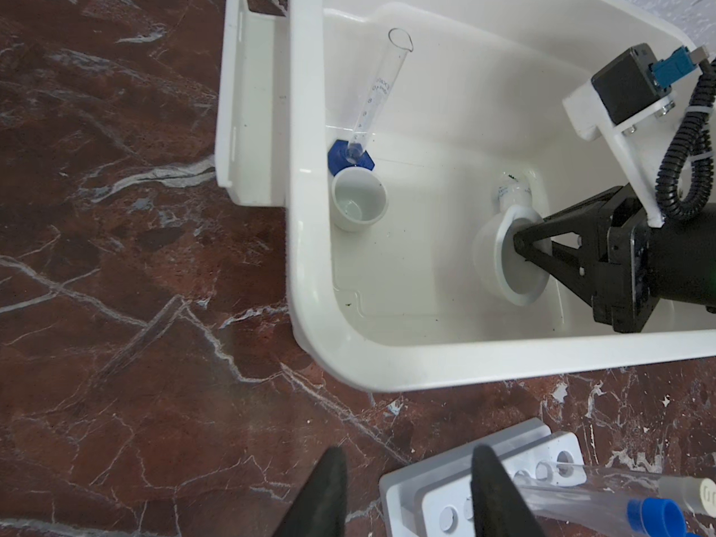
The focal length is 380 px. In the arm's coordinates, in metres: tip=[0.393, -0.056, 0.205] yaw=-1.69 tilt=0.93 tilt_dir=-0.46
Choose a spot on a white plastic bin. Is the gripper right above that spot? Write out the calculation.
White plastic bin: at (515, 31)
Where the gripper would land: (288, 441)
Gap right in the picture ≈ 0.112 m
Gap up in the picture ≈ 0.257 m
Picture right, in the arm's axes = (cos(yaw), sin(yaw)) = (cos(-1.69), sin(-1.69)) = (-0.119, -0.993)
Picture up, in the arm's axes = (-sin(yaw), cos(yaw)) = (0.993, -0.119)
Move = gap right * picture right + gap up * picture up = 0.112 * (-0.119, -0.993) + 0.257 * (0.993, -0.119) = (0.242, -0.142) m
Goal = tip + move = (0.393, -0.056) + (0.242, -0.142) = (0.635, -0.198) m
Distance to move = sqrt(0.242^2 + (-0.142)^2) = 0.281 m
Lined up (within 0.02 m)? 0.281 >= 0.02, so no
